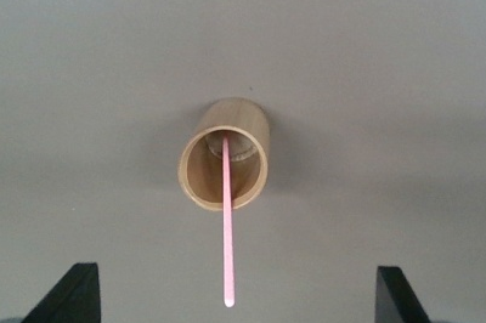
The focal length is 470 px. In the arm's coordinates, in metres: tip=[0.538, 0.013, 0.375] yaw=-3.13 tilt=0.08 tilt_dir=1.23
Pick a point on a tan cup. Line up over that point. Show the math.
Tan cup: pixel (237, 117)
Going straight down, the gripper lands at: (269, 97)
Error right in the picture ≈ -0.029 m
Error up in the picture ≈ -0.005 m
Picture right, in the arm's axes = (cos(yaw), sin(yaw)) = (cos(-3.13), sin(-3.13)) = (-1.000, -0.012)
Picture up, in the arm's axes = (-sin(yaw), cos(yaw)) = (0.012, -1.000)
Move = error right × picture right + error up × picture up = -0.029 × (-1.000, -0.012) + (-0.005) × (0.012, -1.000) = (0.029, 0.005) m
New position = tip + move = (0.538, 0.013) + (0.029, 0.005) = (0.567, 0.018) m
Length of the move = √(0.029² + 0.005²) = 0.029 m
Lined up before moving (within 0.02 m)? 0.029 ≥ 0.02, so no
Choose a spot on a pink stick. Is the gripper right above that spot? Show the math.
Pink stick: pixel (226, 153)
Going straight down, the gripper lands at: (269, 97)
Error right in the picture ≈ -0.042 m
Error up in the picture ≈ -0.044 m
Picture right, in the arm's axes = (cos(yaw), sin(yaw)) = (cos(-3.13), sin(-3.13)) = (-1.000, -0.012)
Picture up, in the arm's axes = (-sin(yaw), cos(yaw)) = (0.012, -1.000)
Move = error right × picture right + error up × picture up = -0.042 × (-1.000, -0.012) + (-0.044) × (0.012, -1.000) = (0.041, 0.045) m
New position = tip + move = (0.538, 0.013) + (0.041, 0.045) = (0.579, 0.058) m
Length of the move = √(0.041² + 0.045²) = 0.061 m
Lined up (within 0.02 m)? 0.061 ≥ 0.02, so no
